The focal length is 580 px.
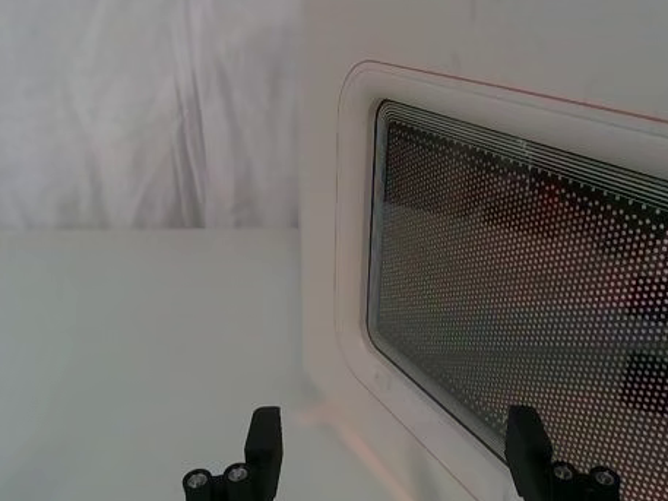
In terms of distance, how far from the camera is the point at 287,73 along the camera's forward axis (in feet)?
2.09

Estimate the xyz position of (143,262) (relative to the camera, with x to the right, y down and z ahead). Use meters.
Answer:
(-0.182, 0.011, 0.566)

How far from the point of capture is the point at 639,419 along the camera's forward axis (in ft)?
0.57

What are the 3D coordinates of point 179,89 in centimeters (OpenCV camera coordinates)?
(-17.1, -17.8, 63.9)

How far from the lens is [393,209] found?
26.0 centimetres

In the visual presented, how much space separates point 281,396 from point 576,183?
262 mm

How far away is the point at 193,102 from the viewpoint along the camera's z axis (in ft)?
2.12

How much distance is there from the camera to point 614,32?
0.14 m

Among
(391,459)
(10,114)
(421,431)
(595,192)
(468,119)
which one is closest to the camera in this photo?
(595,192)

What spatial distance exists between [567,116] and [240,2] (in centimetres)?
52.4

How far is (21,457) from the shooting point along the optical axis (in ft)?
1.11

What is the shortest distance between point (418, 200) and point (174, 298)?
316mm

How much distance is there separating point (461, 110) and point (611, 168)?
60mm

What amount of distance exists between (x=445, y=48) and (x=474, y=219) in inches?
2.51

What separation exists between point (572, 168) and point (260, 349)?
0.998ft

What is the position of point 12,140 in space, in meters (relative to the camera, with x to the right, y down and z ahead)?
(-0.358, -0.123, 0.654)

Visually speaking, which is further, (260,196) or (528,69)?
(260,196)

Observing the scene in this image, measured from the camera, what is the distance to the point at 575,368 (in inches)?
7.56

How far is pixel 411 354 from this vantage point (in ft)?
0.89

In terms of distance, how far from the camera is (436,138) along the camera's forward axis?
224 mm

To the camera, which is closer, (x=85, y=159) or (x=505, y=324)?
(x=505, y=324)

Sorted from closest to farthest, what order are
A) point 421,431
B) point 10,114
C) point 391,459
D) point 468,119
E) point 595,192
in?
point 595,192
point 468,119
point 421,431
point 391,459
point 10,114

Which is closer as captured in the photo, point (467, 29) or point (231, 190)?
point (467, 29)
